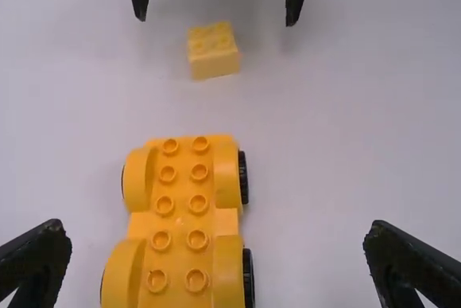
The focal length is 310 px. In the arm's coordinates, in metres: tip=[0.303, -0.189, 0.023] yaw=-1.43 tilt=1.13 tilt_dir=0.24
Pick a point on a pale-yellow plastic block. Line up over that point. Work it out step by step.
Pale-yellow plastic block: pixel (212, 51)
Where the gripper would land: (230, 262)
Offset right in the image ≈ -0.007 m
Offset up in the image ≈ 0.132 m
Image right, in the arm's axes = (cos(yaw), sin(yaw)) = (cos(-1.43), sin(-1.43)) = (0.140, -0.990)
Image up, in the arm's axes = (-sin(yaw), cos(yaw)) = (0.990, 0.140)
Move = offset right × image right + offset up × image up = -0.007 × (0.140, -0.990) + 0.132 × (0.990, 0.140) = (0.130, 0.025) m
Target = tip + move = (0.303, -0.189) + (0.130, 0.025) = (0.433, -0.164) m
Distance to move = √(0.130² + 0.025²) = 0.132 m
Lined up to begin with (within 0.02 m)? 0.132 ≥ 0.02, so no
